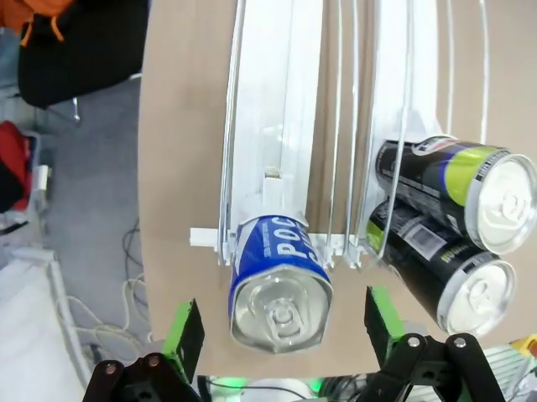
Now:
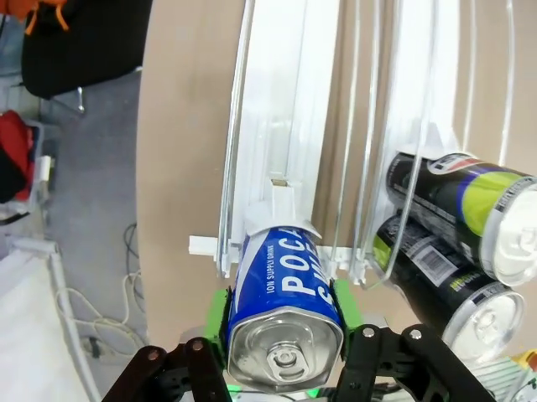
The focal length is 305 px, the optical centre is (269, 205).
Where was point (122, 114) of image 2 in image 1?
[118, 121]
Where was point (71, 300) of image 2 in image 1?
[72, 308]
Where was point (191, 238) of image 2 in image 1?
[192, 230]
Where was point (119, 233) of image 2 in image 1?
[118, 239]
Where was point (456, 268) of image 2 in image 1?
[445, 242]
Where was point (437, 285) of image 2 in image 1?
[428, 258]
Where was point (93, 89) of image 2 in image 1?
[88, 98]
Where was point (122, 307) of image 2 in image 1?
[123, 313]
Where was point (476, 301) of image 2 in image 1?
[466, 269]
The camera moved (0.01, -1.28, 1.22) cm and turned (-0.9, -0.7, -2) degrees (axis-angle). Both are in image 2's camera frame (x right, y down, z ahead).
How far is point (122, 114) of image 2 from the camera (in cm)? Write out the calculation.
Match in image 1: (118, 121)
Lens distortion: too large to triangulate
Estimated depth ≈ 106.6 cm
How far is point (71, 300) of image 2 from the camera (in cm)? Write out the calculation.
Match in image 1: (72, 308)
Lens distortion: too large to triangulate
Estimated depth ≈ 126.8 cm
